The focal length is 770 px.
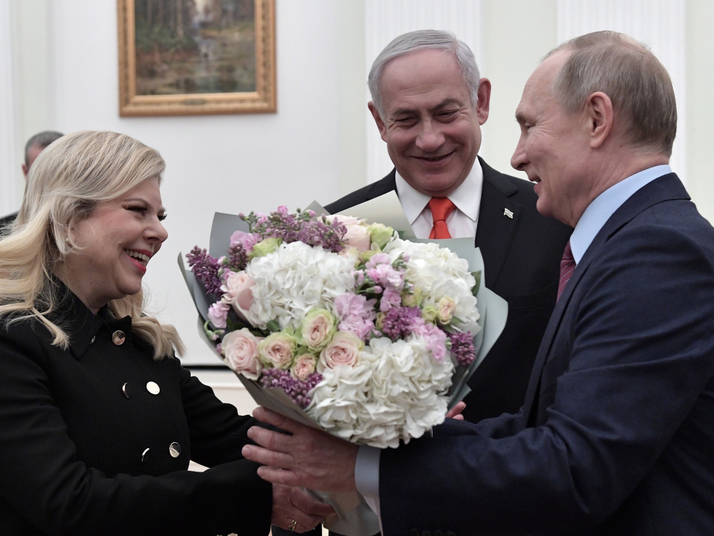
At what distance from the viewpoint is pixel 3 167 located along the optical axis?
6148 mm

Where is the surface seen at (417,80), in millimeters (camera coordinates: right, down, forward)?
(202, -624, 2573)

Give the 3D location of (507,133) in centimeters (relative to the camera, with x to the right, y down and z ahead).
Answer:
(108, -97, 554)

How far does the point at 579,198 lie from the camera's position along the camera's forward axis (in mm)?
1803

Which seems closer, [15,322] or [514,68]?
[15,322]

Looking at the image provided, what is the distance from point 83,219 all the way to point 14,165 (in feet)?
15.2

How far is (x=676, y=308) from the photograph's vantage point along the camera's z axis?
1439 mm

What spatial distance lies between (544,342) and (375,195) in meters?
1.19

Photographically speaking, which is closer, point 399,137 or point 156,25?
point 399,137

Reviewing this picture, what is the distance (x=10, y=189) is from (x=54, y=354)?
4.80m

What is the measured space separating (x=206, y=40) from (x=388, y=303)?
16.7 ft

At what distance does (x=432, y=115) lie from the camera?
8.45 ft

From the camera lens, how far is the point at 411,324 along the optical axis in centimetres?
153

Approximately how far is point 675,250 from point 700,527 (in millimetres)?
537

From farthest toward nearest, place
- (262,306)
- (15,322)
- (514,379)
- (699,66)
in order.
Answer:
(699,66)
(514,379)
(15,322)
(262,306)

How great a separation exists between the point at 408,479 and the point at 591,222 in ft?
2.34

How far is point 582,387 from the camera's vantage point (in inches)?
57.8

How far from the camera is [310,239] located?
1624mm

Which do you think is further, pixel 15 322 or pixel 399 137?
pixel 399 137

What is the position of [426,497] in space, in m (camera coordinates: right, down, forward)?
(0.14, 0.47, 1.57)

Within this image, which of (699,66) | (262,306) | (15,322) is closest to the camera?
(262,306)

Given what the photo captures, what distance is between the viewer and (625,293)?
4.89ft

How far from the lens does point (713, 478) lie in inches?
59.2
